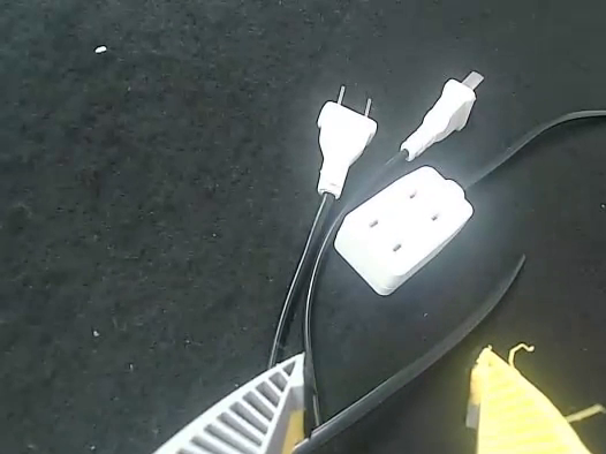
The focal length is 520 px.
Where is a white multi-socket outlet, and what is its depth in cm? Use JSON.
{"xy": [403, 225], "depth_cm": 18.7}
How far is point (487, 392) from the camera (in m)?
0.110
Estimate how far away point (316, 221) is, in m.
0.197
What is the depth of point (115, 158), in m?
0.195
